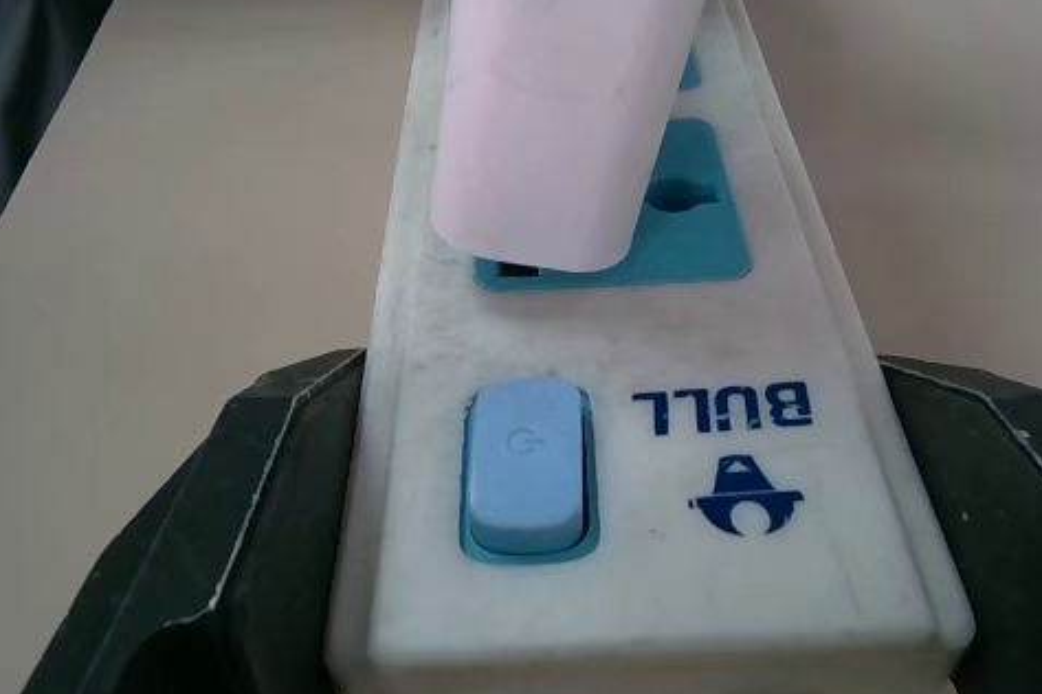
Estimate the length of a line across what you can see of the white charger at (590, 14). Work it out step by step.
Physical size ≈ 2.2 cm
Opposite edges: (452, 0), (696, 26)
Apparent size = √((696 - 452)² + (26 - 0)²) = 245 px
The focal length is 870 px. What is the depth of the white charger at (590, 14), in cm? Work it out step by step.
Depth = focal length × physical size / apparent size = 870 × 2.2 / 245 = 7.8 cm
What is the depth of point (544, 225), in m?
0.089
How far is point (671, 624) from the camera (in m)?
0.074
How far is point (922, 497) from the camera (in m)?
0.080
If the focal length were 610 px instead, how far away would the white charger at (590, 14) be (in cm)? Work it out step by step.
Depth = focal length × physical size / apparent size = 610 × 2.2 / 245 = 5.5 cm
